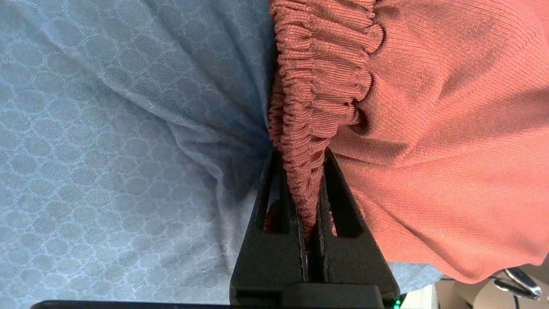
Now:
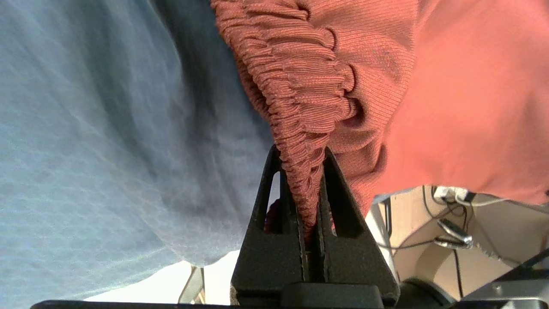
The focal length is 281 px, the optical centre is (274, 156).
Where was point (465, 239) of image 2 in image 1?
[532, 289]
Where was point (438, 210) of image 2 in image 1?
hidden
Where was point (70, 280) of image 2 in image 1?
out of view
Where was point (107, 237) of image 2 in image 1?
out of view
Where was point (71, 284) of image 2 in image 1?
out of view
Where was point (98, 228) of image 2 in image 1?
out of view
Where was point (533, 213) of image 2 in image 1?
out of view
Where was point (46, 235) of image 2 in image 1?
out of view
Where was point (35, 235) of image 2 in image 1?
out of view
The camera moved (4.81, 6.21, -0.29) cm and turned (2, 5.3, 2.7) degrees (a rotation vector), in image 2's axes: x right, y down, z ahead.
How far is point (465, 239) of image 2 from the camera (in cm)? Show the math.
Match in image 1: (532, 289)
Lens distortion: small
Corrected for the turn = (532, 289) rotated by (-2, -5.3, -2.7) degrees = (497, 279)
Disparity in y = 279 − 239 = 40 px
Pixels from centre = 279 − 156 = 123 px
Depth = (focal length × move down − pixels from centre × move ahead) / disparity = (281 × 6.21 − 123 × (-0.29)) / 40 = (1745.01 − (-35.67)) / 40 = 1780.68 / 40 = 44.5 cm
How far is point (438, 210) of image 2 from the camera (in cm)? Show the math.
Match in image 1: hidden, so can't triangulate
Depth ≈ 119.2 cm
